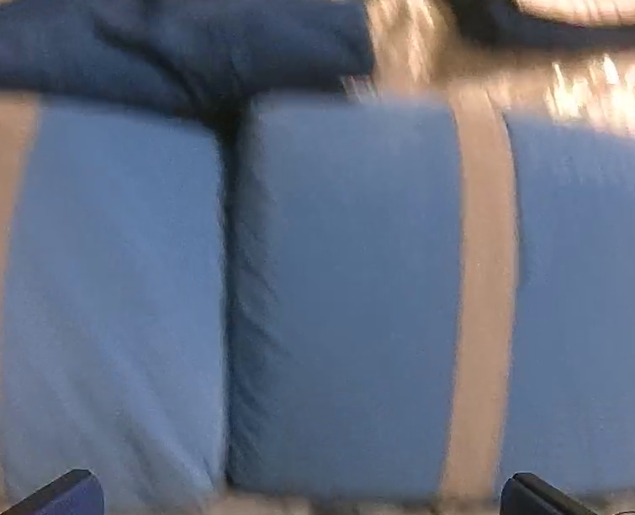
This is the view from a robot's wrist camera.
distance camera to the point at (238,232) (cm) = 45.6
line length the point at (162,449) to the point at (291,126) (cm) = 25.4
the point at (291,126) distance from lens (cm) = 45.9
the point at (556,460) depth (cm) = 45.3
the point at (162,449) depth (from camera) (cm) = 41.5
